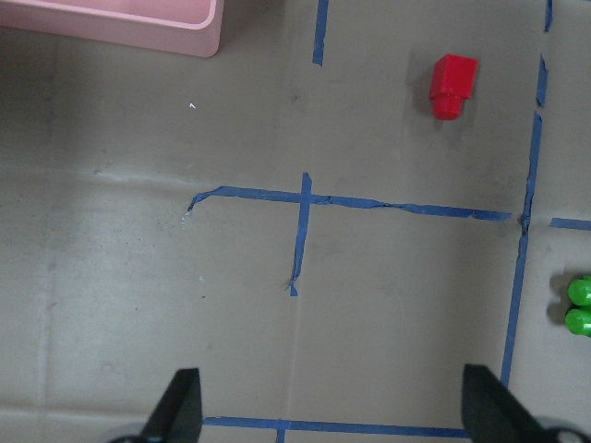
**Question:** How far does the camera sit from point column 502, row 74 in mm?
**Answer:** ~444 mm

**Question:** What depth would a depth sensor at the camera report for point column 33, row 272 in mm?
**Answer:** ~424 mm

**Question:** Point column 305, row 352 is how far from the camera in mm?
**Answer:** ~451 mm

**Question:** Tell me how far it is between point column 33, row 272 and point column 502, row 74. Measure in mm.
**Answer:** ~516 mm

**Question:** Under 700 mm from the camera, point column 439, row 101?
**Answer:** yes

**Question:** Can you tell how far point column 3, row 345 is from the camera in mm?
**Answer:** ~427 mm

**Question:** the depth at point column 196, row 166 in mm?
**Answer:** ~428 mm

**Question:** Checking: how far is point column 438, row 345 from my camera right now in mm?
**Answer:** ~461 mm

